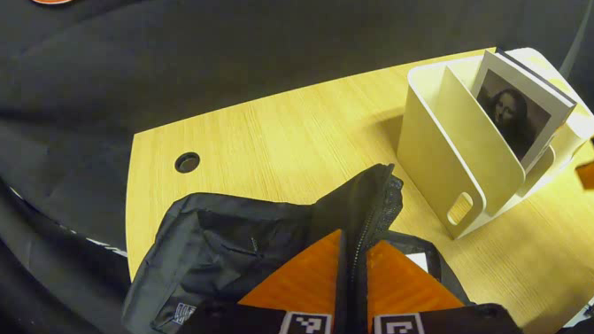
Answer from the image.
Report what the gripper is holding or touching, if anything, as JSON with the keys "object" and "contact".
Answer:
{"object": "black fabric bag", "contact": "A raised fold of the bag with a zip along it is between the two orange fingers, and appears to be held by them."}
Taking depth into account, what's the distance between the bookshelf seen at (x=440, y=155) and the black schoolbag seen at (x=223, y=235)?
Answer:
34.5 centimeters
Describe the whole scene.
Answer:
A gripper with orange fingers is at a black fabric bag lying on a light wooden table. To the right stands a cream holder with upright dividers, containing a book or framed item with a dark portrait resembling the Mona Lisa. Black fabric surrounds the table, and a round dark hole is visible in the tabletop near its left edge.
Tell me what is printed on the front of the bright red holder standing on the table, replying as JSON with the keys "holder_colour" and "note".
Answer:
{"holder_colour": "cream", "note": "The holder on the table is cream or pale beige, not bright red, and no print is visible on it; it has a rounded cutout at its near end."}
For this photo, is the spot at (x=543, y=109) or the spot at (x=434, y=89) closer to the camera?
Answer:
The spot at (x=543, y=109)
